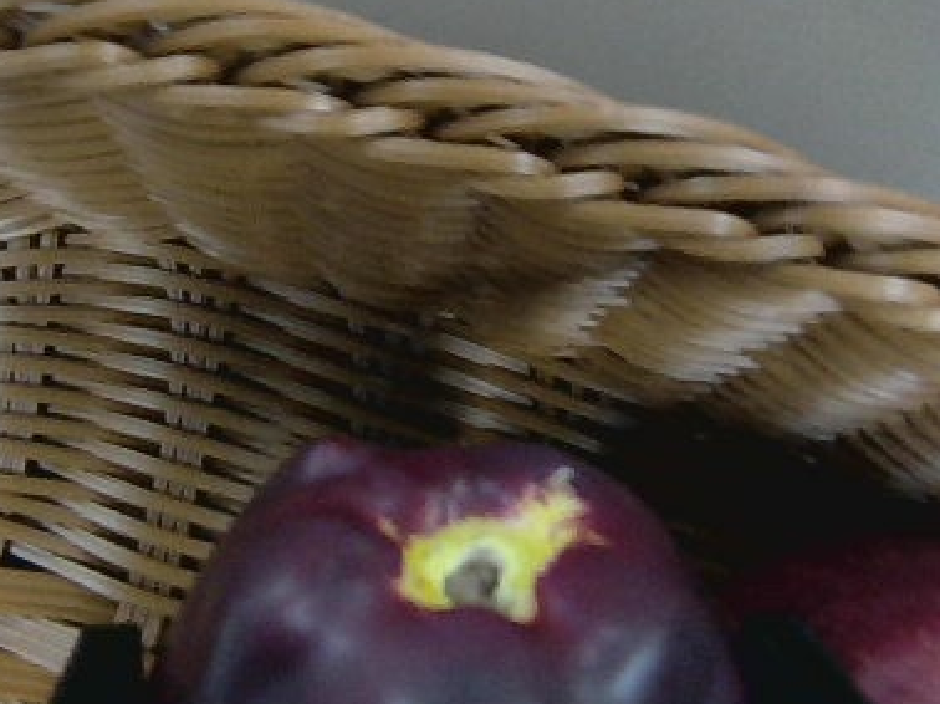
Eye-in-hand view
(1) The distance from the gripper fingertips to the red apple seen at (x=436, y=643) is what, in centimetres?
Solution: It measures 4 cm.
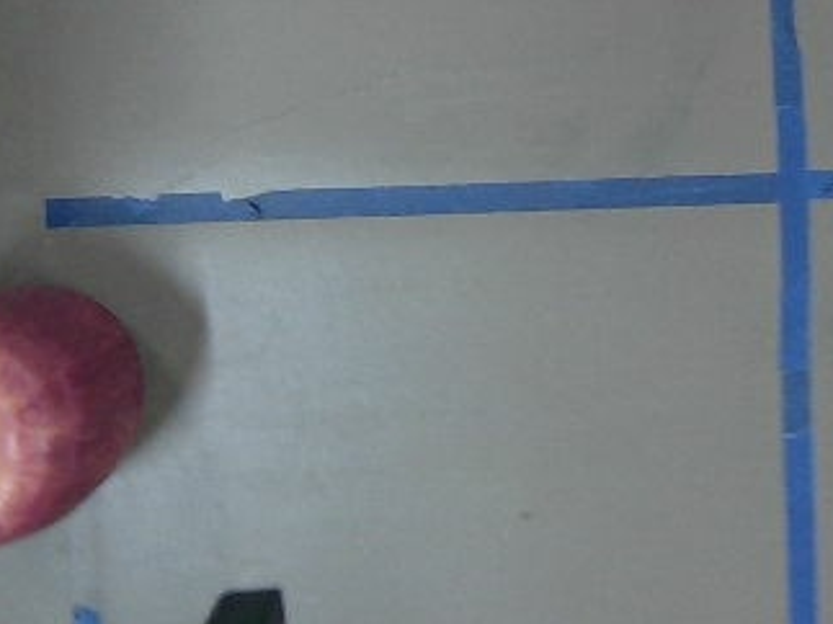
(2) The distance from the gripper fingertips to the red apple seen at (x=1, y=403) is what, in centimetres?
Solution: It measures 25 cm.
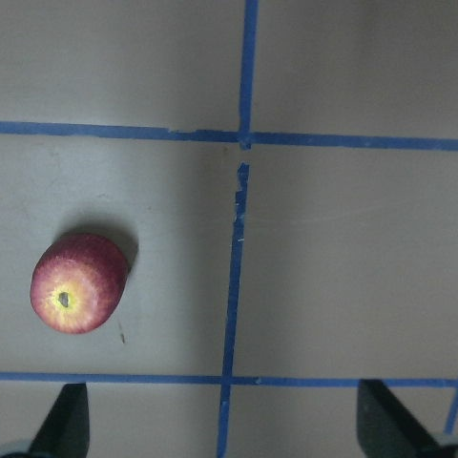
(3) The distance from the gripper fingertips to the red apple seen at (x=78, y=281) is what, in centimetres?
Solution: It measures 20 cm.
